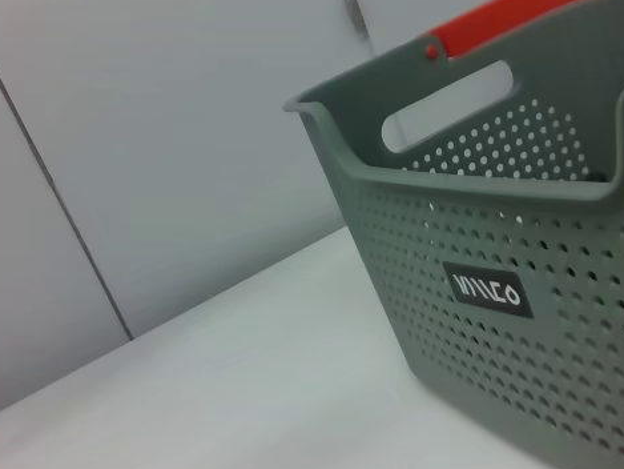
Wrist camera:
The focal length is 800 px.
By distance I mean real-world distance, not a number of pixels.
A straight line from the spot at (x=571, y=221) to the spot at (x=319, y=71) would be 60.5 cm long.
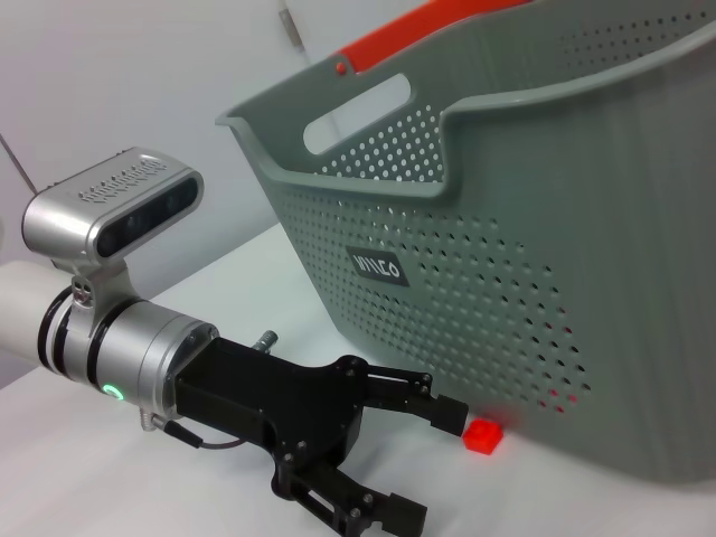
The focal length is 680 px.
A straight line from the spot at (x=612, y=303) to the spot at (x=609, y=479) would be 11.2 cm long.
